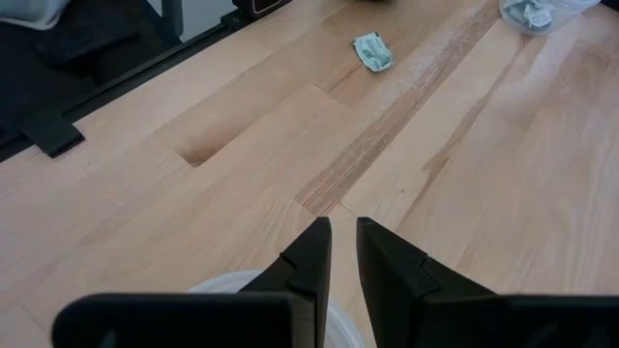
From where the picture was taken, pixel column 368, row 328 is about 192 mm away.
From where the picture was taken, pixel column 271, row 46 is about 297 mm away.
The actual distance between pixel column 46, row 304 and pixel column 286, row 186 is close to 155 mm.
